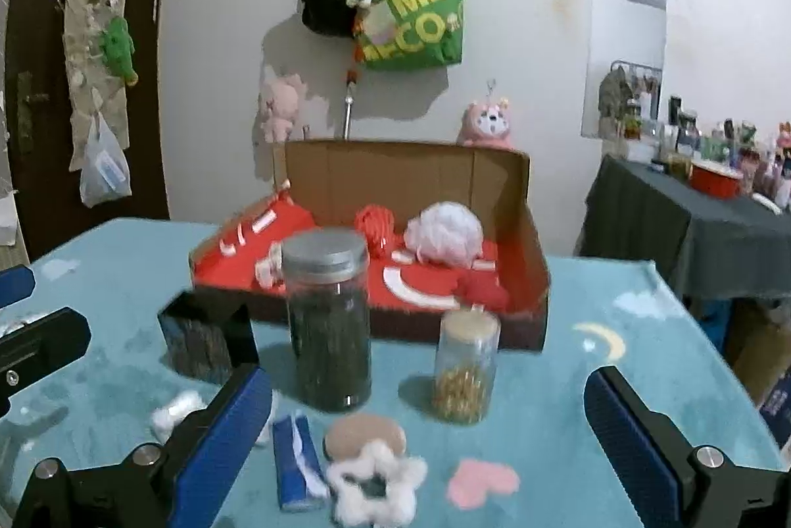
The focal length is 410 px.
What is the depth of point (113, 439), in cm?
21.4
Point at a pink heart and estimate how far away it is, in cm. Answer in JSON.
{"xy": [485, 482], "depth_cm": 22.9}
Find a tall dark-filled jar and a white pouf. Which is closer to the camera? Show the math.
Tall dark-filled jar: at (329, 320), depth ≈ 24.8 cm
White pouf: at (442, 232), depth ≈ 49.4 cm
Comparison: 24.8 < 49.4
Closer to the camera: tall dark-filled jar
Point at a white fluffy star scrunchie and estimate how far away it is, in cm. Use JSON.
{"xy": [373, 484], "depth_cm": 21.7}
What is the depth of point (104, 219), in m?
1.21
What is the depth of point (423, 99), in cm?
133.3
